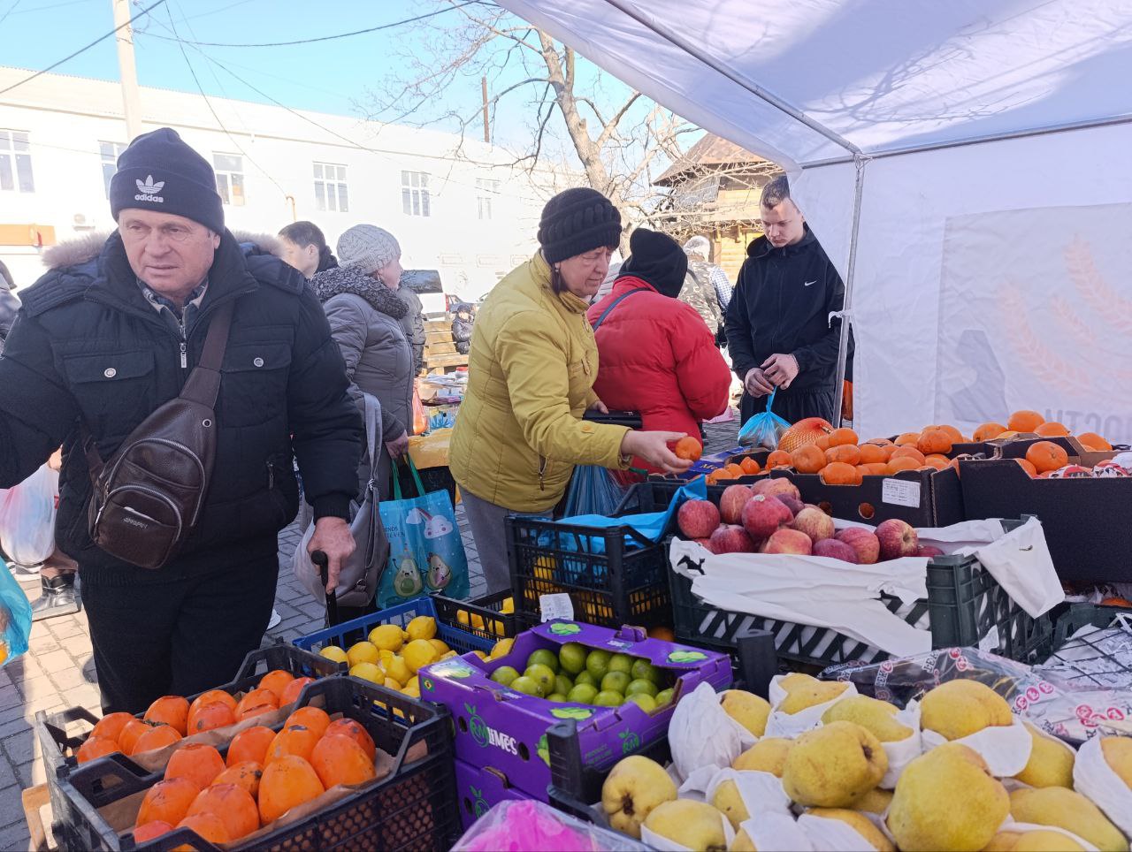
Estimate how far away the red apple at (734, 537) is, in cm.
207.2
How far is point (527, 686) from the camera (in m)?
1.76
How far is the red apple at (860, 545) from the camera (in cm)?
193.4
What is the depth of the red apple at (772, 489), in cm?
227.9
